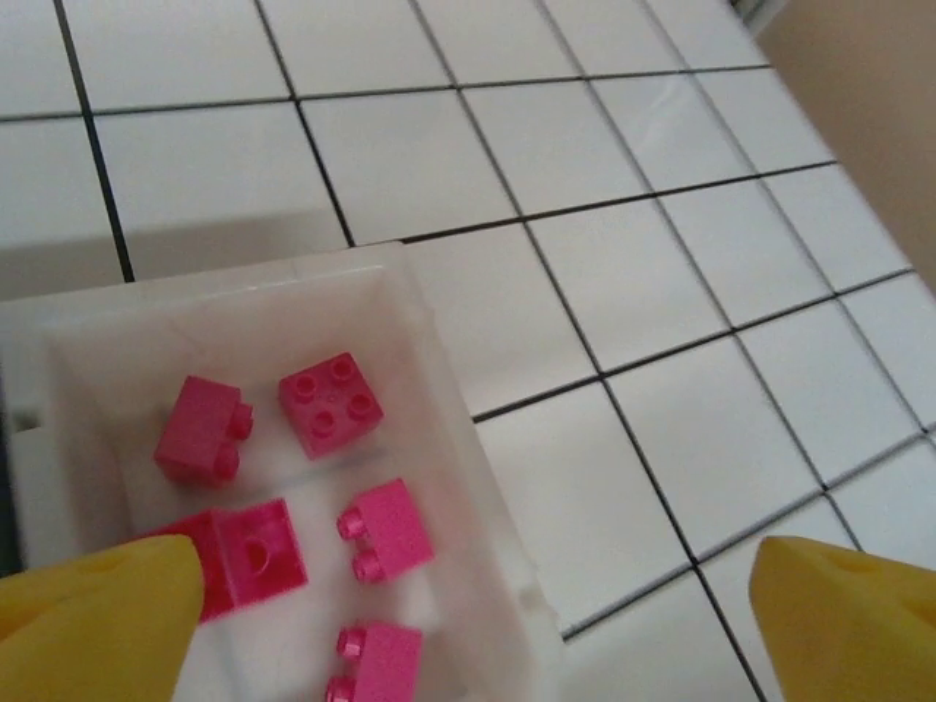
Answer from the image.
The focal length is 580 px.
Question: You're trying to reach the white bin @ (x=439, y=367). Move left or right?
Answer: left

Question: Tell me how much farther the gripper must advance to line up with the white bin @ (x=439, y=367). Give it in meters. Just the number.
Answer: 0.099

